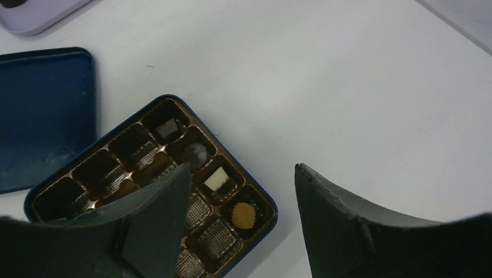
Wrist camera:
the lilac tray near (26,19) horizontal side vs hand: Left
the lilac tray approach depth from the gripper tips: 28.1 cm
